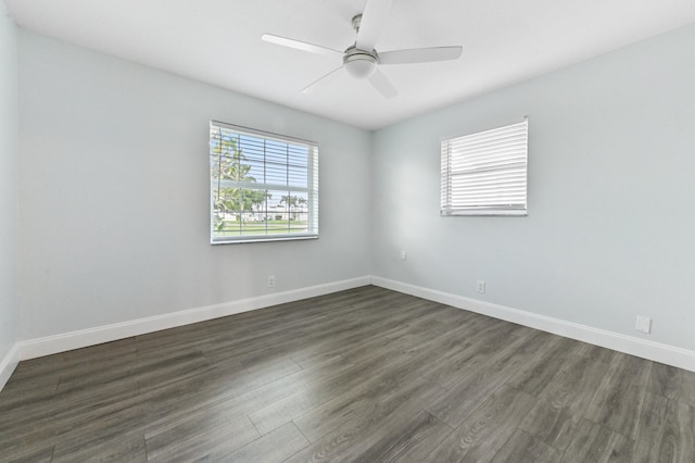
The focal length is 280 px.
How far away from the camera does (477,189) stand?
127 inches

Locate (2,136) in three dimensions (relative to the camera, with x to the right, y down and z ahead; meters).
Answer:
(-2.26, -0.62, 1.82)

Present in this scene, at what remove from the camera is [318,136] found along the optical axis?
385 cm

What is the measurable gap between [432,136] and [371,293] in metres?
2.31

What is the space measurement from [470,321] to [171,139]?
3567mm

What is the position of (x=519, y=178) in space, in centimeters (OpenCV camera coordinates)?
(178, -55, 287)

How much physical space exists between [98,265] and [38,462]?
5.17ft

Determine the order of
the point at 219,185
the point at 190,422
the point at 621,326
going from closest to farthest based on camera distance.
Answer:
the point at 190,422 → the point at 621,326 → the point at 219,185

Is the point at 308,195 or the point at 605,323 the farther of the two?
the point at 308,195

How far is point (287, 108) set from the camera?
3.52m

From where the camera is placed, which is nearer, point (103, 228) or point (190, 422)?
point (190, 422)

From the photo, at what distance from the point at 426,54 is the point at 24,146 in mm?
3023

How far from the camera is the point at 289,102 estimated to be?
11.1ft

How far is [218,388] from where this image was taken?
5.81ft

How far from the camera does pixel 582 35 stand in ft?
6.90

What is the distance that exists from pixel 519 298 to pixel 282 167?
3.08 metres

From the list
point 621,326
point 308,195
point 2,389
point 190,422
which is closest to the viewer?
point 190,422

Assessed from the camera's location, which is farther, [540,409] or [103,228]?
[103,228]

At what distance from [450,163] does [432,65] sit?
4.12 feet

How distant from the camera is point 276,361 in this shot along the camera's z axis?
2.12 metres

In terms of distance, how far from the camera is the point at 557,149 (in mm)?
2623

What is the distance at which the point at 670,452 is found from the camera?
1.30m

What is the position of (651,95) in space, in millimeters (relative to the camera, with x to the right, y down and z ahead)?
(2354, -1057, 2152)
